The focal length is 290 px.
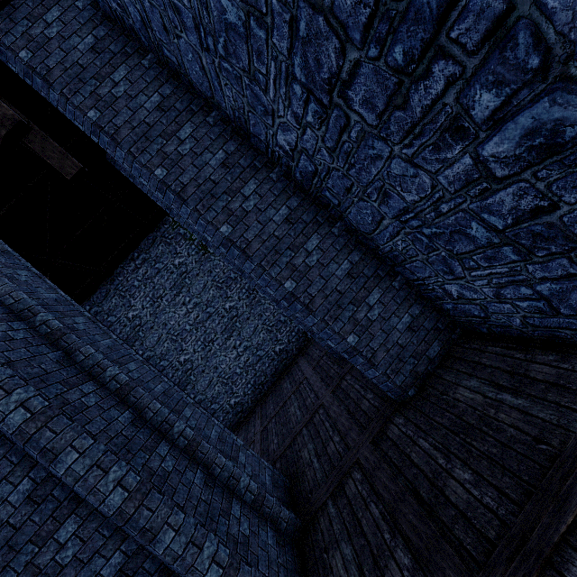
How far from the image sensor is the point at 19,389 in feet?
11.6

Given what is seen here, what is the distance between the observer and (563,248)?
2545 mm

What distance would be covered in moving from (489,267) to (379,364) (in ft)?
8.34

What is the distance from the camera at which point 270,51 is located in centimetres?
308

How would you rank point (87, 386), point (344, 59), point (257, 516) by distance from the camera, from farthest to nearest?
point (257, 516) → point (87, 386) → point (344, 59)

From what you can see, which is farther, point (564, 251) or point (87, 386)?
point (87, 386)

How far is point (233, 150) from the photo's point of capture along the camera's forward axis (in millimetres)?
5191

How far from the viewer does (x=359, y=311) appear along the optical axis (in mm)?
5254

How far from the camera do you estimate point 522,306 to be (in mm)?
3613

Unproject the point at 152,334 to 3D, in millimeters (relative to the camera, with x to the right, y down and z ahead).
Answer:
(-6908, 2318, 14688)

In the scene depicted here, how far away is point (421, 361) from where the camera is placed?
5.32 metres

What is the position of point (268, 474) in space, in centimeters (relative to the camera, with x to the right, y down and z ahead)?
(-44, 407, 631)

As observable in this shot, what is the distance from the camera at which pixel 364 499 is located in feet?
14.7

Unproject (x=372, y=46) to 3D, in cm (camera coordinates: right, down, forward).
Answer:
(66, -190, 227)

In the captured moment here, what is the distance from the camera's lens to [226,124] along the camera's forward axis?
5203mm

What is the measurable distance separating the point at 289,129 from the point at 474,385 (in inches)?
181

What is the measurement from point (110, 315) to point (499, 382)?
1589cm

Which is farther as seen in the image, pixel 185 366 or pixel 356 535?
pixel 185 366

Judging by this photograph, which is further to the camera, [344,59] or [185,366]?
[185,366]

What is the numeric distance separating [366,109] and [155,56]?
457 cm

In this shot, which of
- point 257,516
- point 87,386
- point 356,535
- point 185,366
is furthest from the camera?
point 185,366

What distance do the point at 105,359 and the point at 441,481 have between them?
5.51 m

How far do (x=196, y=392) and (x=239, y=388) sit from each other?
84.5 inches
